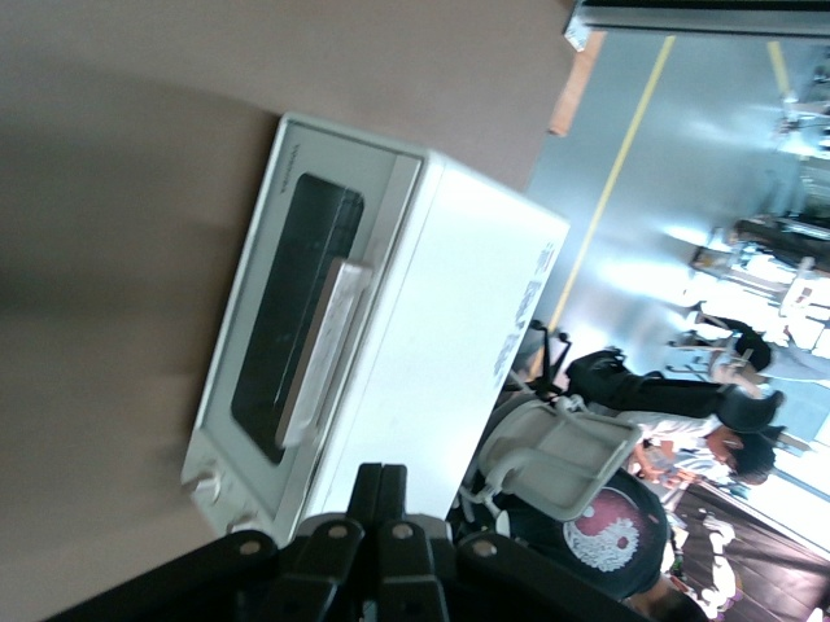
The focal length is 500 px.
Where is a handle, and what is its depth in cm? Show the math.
Position in the image: (346, 279)
Endpoints: (288, 445), (353, 262)
Size in pixels = sqrt((353 - 288)^2 + (445 - 262)^2) = 194 px
Physical size: about 13.1 cm
Distance = focal length * physical size / size in pixels = 500 * 13.1 / 194 = 33.8 cm
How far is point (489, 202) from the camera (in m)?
0.36
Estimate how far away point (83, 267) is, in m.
0.38
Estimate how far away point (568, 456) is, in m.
1.48
